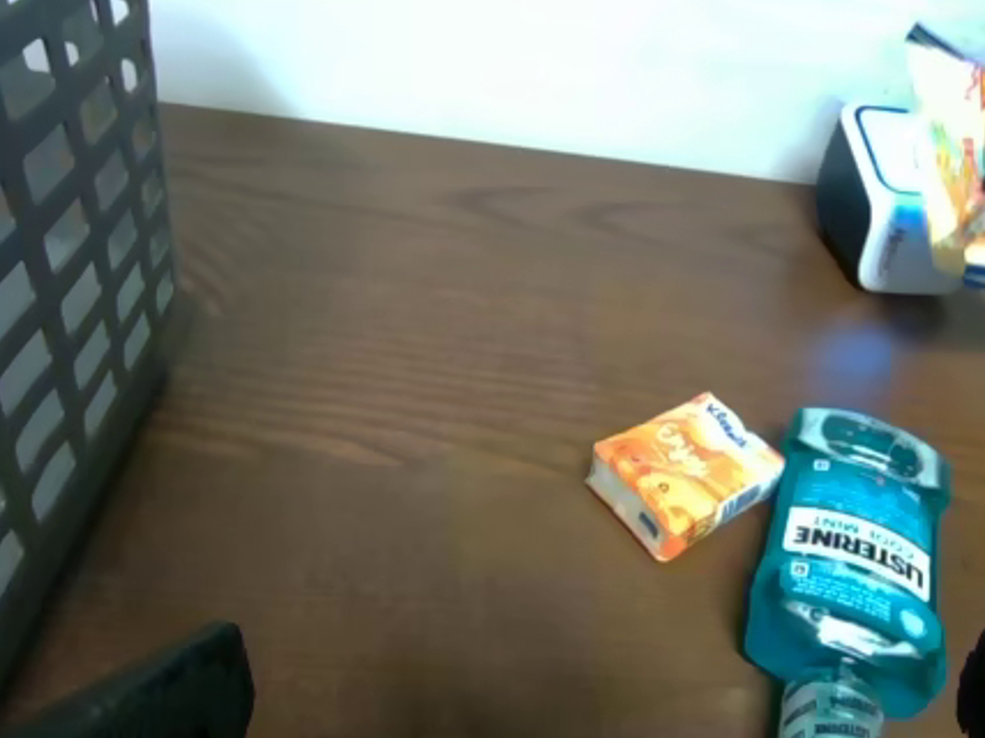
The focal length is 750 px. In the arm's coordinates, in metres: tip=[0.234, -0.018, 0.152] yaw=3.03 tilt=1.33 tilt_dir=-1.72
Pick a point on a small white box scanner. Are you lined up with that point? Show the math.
Small white box scanner: at (880, 204)
Going straight down, the gripper lands: below the image
Offset right in the image ≈ 0.192 m
Offset up in the image ≈ 0.389 m
Image right, in the arm's axes = (cos(yaw), sin(yaw)) = (cos(3.03), sin(3.03)) = (-0.994, 0.111)
Image up, in the arm's axes = (-sin(yaw), cos(yaw)) = (-0.111, -0.994)
Move = offset right × image right + offset up × image up = 0.192 × (-0.994, 0.111) + 0.389 × (-0.111, -0.994) = (-0.234, -0.365) m
New position = tip + move = (0.234, -0.018) + (-0.234, -0.365) = (0.000, -0.383) m
Length of the move = √((-0.234)² + (-0.365)²) = 0.434 m
Lined up (within 0.02 m)? 0.434 ≥ 0.02, so no
